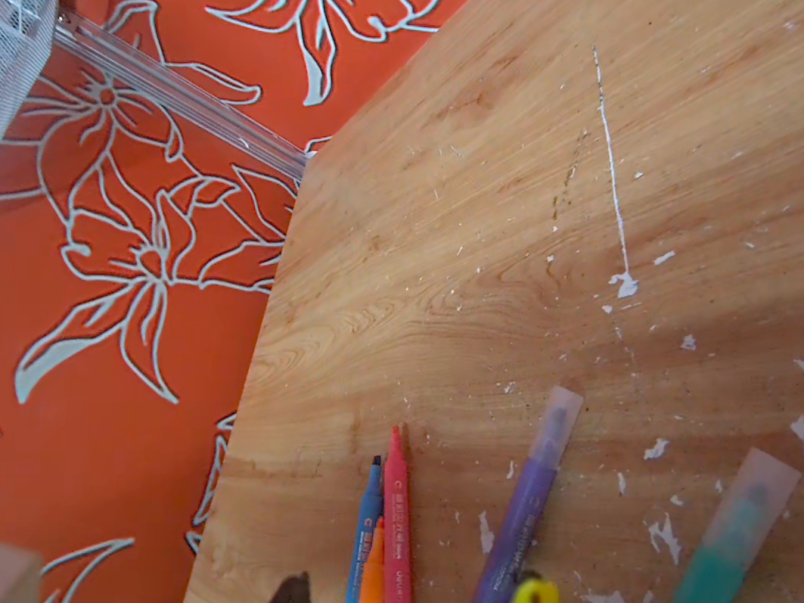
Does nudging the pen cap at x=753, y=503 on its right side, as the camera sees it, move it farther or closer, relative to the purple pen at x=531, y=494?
closer
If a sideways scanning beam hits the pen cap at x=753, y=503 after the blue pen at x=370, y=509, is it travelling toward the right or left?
right
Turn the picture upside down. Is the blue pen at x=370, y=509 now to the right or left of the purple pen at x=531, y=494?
right
